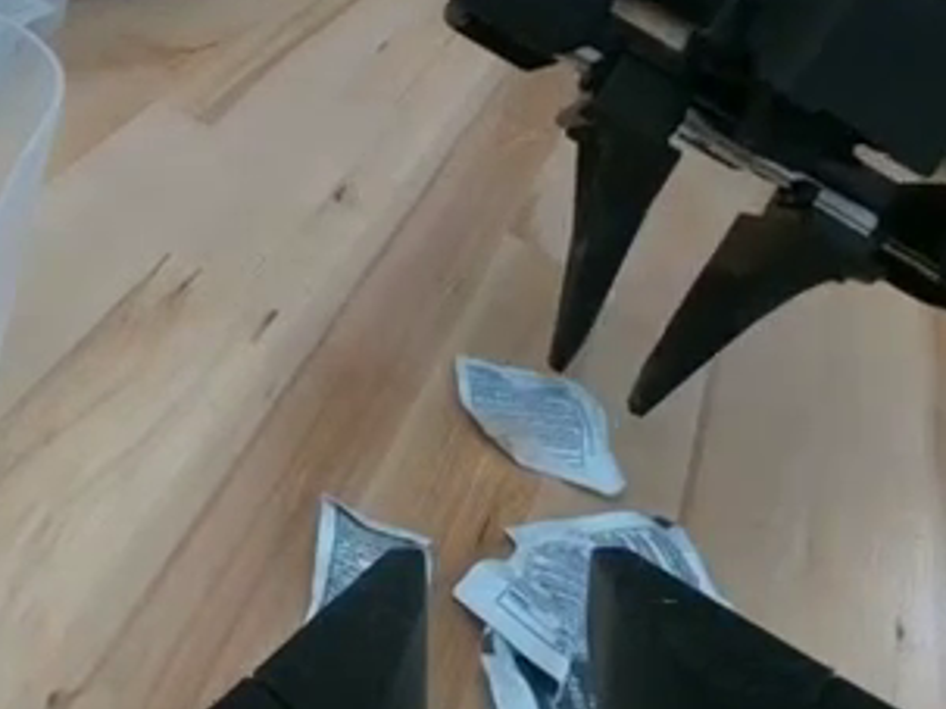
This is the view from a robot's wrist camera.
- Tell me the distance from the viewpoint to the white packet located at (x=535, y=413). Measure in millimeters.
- Estimated at 310 millimeters.
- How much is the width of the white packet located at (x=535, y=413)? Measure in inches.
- 1.9 inches, roughly.
